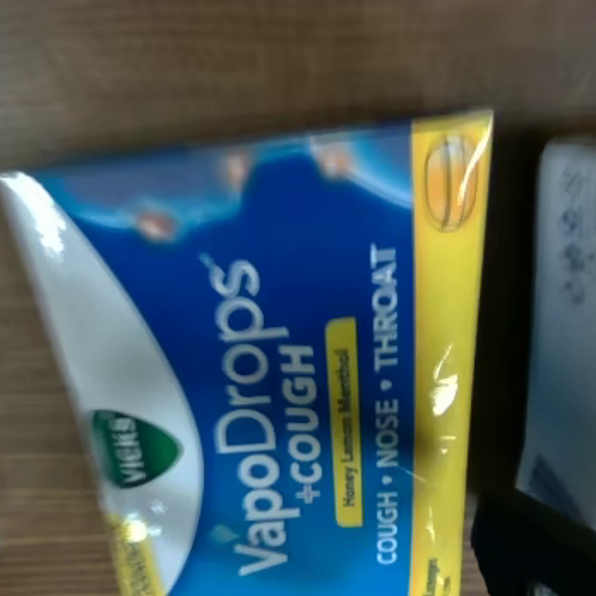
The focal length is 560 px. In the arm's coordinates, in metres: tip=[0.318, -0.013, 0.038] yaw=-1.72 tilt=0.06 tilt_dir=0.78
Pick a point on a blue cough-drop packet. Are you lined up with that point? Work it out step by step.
Blue cough-drop packet: at (262, 377)
Going straight down, the gripper lands at: (227, 442)
Offset right in the image ≈ 0.007 m
Offset up in the image ≈ 0.015 m
Image right, in the arm's axes = (cos(yaw), sin(yaw)) = (cos(-1.72), sin(-1.72)) = (-0.149, -0.989)
Image up, in the arm's axes = (-sin(yaw), cos(yaw)) = (0.989, -0.149)
Move = offset right · image right + offset up · image up = 0.007 · (-0.149, -0.989) + 0.015 · (0.989, -0.149) = (0.014, -0.009) m
New position = tip + move = (0.318, -0.013) + (0.014, -0.009) = (0.332, -0.022) m
Distance to move = √(0.014² + (-0.009)²) = 0.017 m
Lined up (within 0.02 m)? 0.017 < 0.02, so yes
